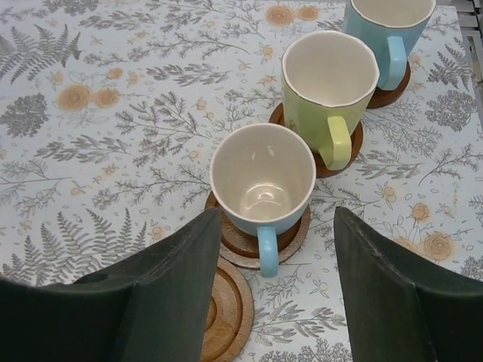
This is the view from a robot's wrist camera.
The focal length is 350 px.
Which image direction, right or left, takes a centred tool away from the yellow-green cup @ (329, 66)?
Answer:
left
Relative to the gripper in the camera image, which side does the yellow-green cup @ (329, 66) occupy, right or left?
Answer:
right
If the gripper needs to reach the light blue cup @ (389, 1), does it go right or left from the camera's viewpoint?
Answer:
right
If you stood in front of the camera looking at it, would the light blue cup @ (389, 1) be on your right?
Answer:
no
